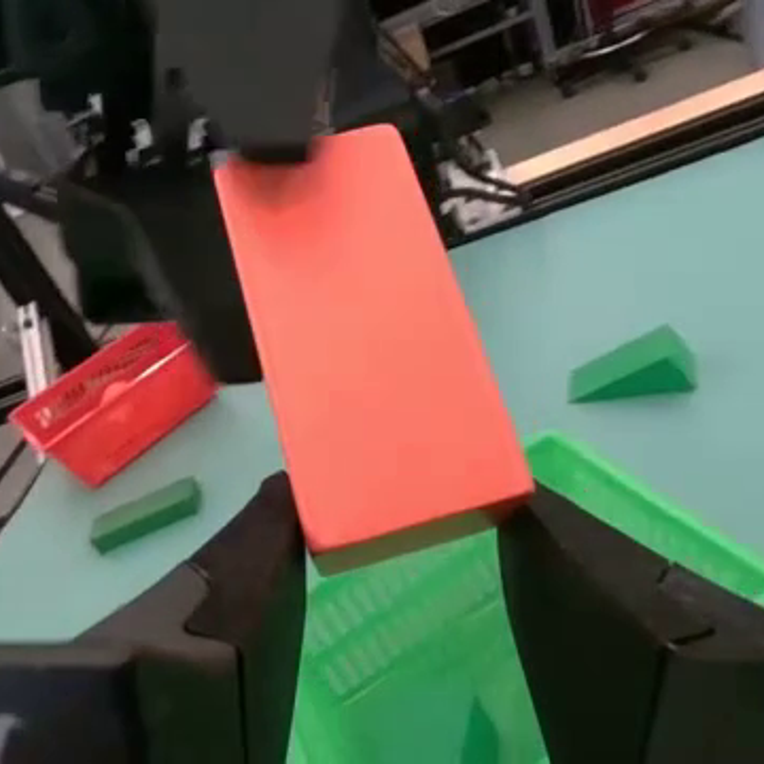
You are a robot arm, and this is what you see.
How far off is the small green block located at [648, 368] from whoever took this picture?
0.343 m.

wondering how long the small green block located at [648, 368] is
0.057 m.

